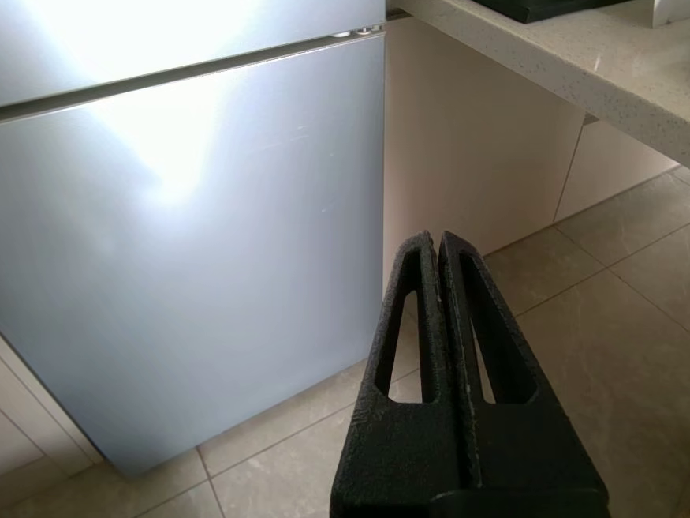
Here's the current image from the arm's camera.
depth reading for the surface at (248, 262): 87.8 centimeters
the surface at (441, 132) range from camera: 103.2 centimeters
distant one of the surface at (278, 294), the surface at (605, 377): the surface at (605, 377)
spatial distance the surface at (351, 375) to the surface at (605, 377): 63.3 centimeters
the surface at (210, 342) ↔ the surface at (441, 132) distance: 60.7 centimeters
closest to lens, the surface at (210, 342) or the surface at (351, 375): the surface at (210, 342)
depth reading for the surface at (617, 497): 101.1 centimeters
d(the surface at (248, 262), the surface at (278, 294)): 10.8 centimeters
